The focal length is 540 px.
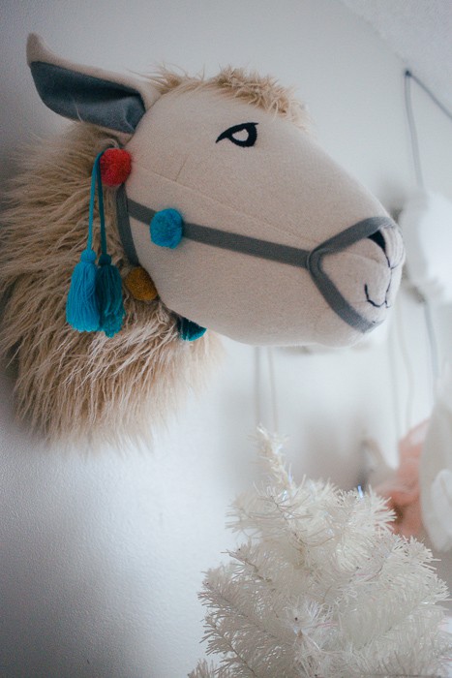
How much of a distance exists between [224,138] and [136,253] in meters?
0.15

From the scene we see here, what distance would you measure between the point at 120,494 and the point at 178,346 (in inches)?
9.8

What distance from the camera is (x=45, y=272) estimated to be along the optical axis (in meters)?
0.58

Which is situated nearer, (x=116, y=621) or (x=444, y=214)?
(x=116, y=621)

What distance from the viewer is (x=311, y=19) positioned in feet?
3.74

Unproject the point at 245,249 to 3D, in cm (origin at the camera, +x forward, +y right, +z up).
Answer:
(49, 2, 8)

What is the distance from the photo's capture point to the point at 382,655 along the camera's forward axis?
46cm

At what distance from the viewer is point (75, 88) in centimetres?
54

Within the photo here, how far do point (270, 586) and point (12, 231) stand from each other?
0.47 meters

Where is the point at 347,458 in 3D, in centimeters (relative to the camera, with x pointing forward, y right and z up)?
(111, 25, -25)

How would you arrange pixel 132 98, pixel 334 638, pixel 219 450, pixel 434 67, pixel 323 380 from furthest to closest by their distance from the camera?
pixel 434 67 → pixel 323 380 → pixel 219 450 → pixel 132 98 → pixel 334 638

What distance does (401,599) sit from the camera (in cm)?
49

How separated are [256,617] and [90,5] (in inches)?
32.0

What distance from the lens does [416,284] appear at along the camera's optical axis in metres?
1.29

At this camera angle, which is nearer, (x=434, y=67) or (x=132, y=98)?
(x=132, y=98)

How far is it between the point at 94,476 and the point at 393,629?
0.41 m

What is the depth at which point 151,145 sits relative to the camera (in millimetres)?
543

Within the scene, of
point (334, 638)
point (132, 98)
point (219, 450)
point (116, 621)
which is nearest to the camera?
point (334, 638)

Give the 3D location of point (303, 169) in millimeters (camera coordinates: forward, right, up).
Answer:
(490, 71, 155)

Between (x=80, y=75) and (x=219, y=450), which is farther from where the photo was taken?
(x=219, y=450)

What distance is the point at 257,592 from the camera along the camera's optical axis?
504 mm

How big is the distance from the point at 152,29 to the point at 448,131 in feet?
3.64

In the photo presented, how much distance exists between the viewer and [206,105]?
55cm
